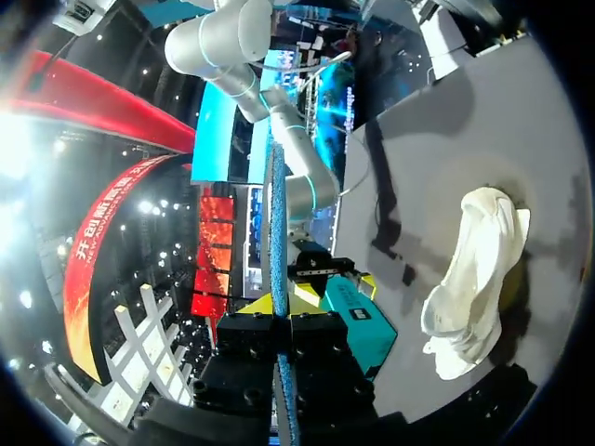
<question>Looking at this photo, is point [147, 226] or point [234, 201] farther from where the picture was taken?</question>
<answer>My answer is point [234, 201].</answer>
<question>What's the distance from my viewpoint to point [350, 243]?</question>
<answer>Around 0.80 m.</answer>
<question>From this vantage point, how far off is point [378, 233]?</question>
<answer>0.57 m.</answer>
